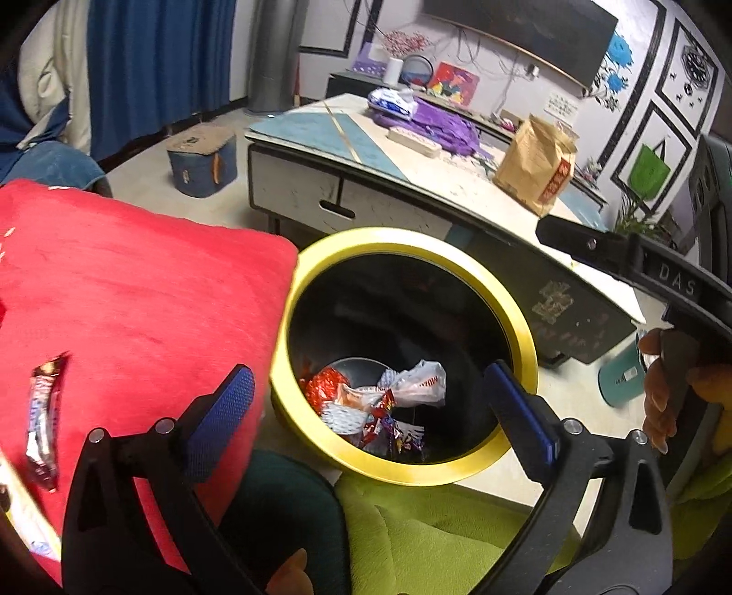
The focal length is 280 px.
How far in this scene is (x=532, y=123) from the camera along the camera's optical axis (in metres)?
0.554

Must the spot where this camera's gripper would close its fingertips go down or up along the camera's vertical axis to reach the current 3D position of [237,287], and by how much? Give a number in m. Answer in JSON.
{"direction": "up", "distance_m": 0.037}

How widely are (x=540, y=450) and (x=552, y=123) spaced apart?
7.173 feet

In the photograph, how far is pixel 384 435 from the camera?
1.036ft

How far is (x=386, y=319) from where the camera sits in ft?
1.404

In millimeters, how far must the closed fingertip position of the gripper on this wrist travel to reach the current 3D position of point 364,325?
308

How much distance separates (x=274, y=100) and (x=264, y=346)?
2.285 metres

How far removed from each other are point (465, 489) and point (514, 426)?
0.270m

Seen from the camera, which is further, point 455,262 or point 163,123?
point 163,123

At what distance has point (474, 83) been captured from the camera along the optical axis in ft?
4.698

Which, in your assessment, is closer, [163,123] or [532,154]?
[532,154]

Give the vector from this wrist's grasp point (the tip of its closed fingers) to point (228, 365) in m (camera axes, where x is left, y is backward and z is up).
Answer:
(0.074, -0.005, -0.005)

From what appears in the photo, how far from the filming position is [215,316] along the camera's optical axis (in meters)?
0.144

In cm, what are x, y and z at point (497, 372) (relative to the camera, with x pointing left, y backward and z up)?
(-5.1, -9.7, -3.1)

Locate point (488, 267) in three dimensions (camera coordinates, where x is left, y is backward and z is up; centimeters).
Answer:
(-30.9, -66.1, 6.0)

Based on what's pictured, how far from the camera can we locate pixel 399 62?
135.3 centimetres

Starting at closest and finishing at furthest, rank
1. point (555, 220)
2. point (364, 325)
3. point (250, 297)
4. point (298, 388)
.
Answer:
point (555, 220)
point (250, 297)
point (298, 388)
point (364, 325)

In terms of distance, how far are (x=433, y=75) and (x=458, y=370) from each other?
199.9 centimetres

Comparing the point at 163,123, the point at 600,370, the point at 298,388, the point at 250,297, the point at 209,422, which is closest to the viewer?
the point at 209,422

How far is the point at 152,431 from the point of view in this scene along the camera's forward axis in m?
0.058

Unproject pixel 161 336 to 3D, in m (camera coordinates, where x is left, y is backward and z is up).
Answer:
(0.111, -0.122, -0.024)

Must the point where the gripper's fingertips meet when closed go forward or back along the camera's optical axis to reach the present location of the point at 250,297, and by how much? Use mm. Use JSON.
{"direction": "forward", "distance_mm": 32}

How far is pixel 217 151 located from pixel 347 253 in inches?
40.31

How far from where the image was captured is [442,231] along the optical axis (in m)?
0.653

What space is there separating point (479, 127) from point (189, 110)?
193.6 cm

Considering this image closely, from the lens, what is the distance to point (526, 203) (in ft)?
2.187

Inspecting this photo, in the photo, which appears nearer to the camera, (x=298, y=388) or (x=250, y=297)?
(x=250, y=297)
